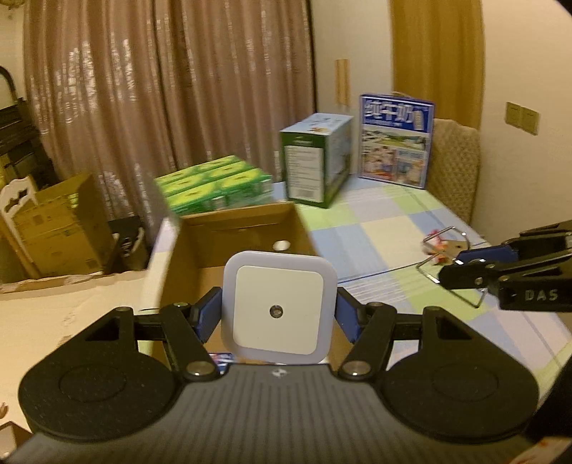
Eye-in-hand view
Work out how far the point at column 103, row 217 is from the point at column 486, row 343. Use millimetres.
Answer:
The direct distance between the point at column 103, row 217 and the point at column 486, row 343 works out to 1432 millimetres.
Work out how far the point at column 99, row 174 is from the point at column 454, row 248. Use millimetres.
Answer:
The direct distance between the point at column 99, row 174 and the point at column 454, row 248 works out to 1900 millimetres.
Work out how far the point at column 274, row 317 is from the point at column 294, row 242. Use millimetres.
Answer:
The direct distance between the point at column 274, row 317 and the point at column 294, row 242 works out to 398 millimetres.
What's the depth of the point at column 294, row 242 in this frame (millimetres)?
Answer:
Measured from the camera, the point at column 294, row 242 is 535 millimetres away.
